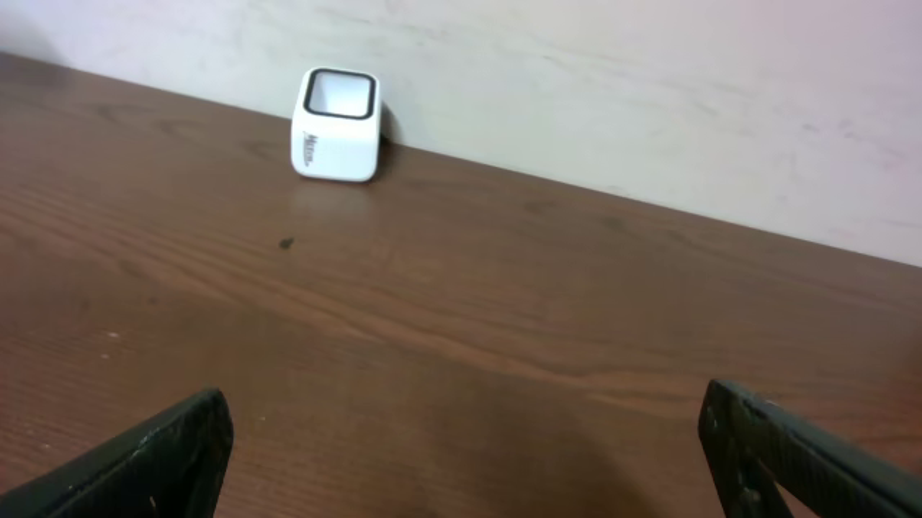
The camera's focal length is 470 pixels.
remaining gripper advance to the scanner - 16 in.
sideways move to the scanner - Left 5 in.
